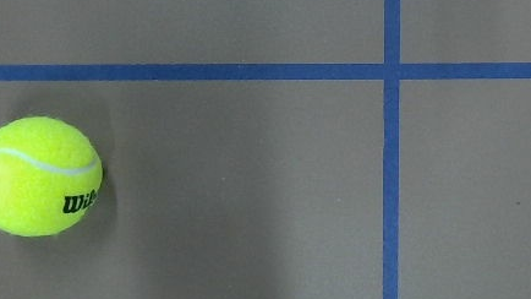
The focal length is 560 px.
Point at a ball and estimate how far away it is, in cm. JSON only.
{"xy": [34, 170], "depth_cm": 29.8}
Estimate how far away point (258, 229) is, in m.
0.362
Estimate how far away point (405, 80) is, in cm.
35.7
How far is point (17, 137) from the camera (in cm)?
30.1
